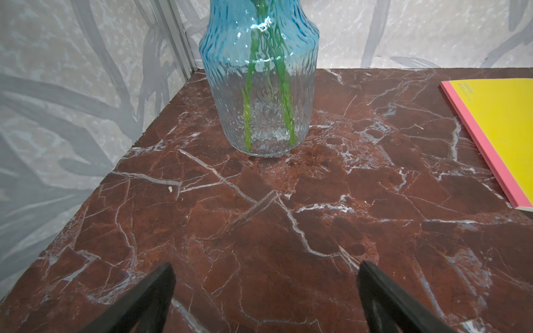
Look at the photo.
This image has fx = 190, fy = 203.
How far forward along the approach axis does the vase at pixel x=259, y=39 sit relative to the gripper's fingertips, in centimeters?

approximately 12.2 centimeters

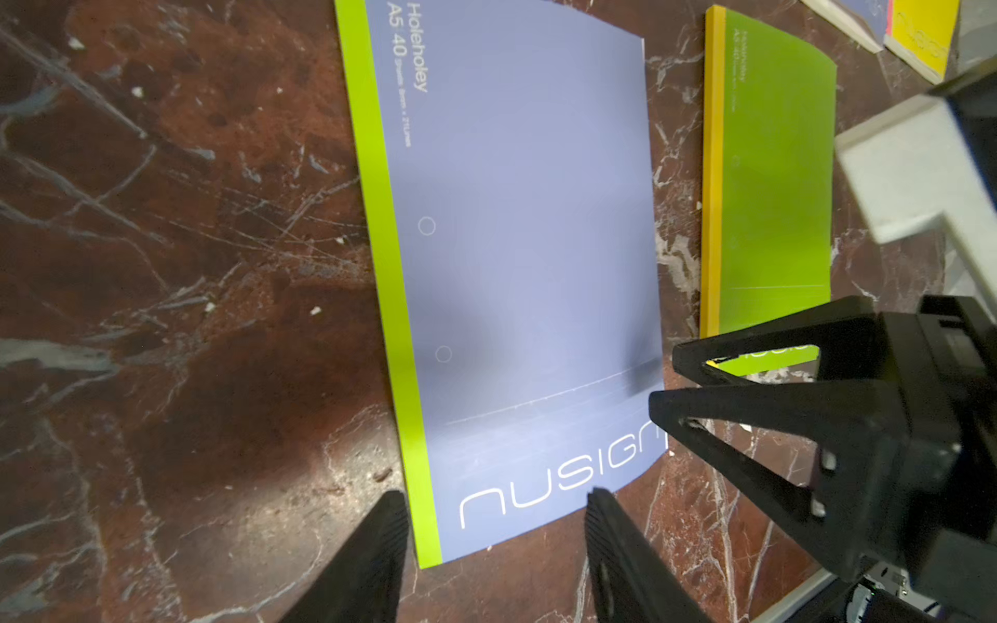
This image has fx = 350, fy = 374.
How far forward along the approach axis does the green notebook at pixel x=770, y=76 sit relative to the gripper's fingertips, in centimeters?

approximately 20.4 centimeters

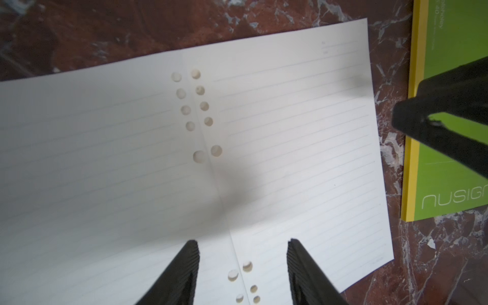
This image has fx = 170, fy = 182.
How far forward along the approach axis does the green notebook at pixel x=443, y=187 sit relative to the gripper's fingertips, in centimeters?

approximately 8.1 centimeters

